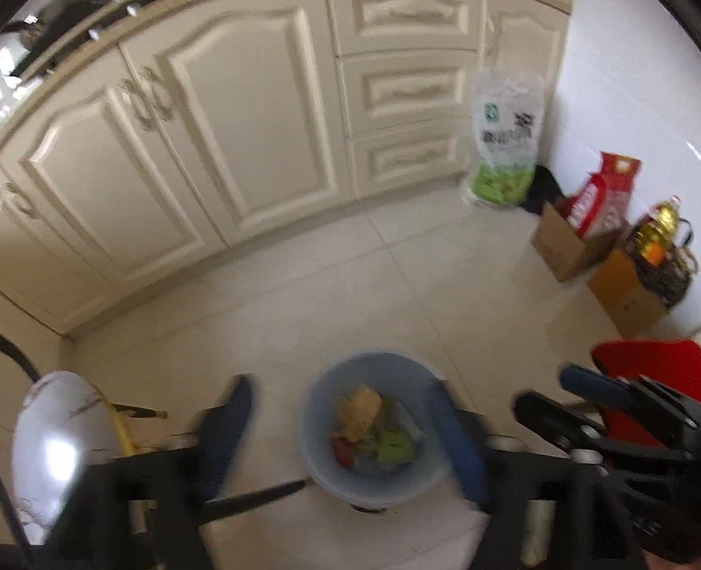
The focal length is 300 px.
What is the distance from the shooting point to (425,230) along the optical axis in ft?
2.894

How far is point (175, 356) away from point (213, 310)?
170mm

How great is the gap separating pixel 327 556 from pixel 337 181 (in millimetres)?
876

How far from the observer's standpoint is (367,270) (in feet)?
2.694

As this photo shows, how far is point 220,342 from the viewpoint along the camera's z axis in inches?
29.04

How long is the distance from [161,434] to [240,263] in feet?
1.752

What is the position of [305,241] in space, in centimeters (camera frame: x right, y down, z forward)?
(-13.1, -12.7, 89.0)

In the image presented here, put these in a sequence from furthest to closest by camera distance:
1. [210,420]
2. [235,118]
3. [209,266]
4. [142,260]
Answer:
[209,266] > [142,260] > [235,118] > [210,420]

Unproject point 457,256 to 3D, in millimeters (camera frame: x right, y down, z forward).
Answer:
(301, -82, 828)

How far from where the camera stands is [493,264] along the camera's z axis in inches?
31.78

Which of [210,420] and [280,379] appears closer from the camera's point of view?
[210,420]

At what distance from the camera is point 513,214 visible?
35.66 inches

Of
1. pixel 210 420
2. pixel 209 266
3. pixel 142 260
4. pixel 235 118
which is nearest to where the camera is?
pixel 210 420

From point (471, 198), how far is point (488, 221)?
9.2 centimetres

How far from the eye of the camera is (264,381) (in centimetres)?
67.7

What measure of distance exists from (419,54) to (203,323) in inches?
33.68

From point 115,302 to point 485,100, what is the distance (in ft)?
3.706

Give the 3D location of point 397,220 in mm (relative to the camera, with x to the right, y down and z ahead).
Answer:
(142, -198, 911)

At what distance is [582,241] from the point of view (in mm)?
634

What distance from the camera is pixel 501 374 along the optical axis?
643mm

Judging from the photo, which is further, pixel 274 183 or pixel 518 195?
pixel 518 195

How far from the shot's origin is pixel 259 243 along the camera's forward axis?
2.802 feet

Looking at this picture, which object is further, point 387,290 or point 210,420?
point 387,290
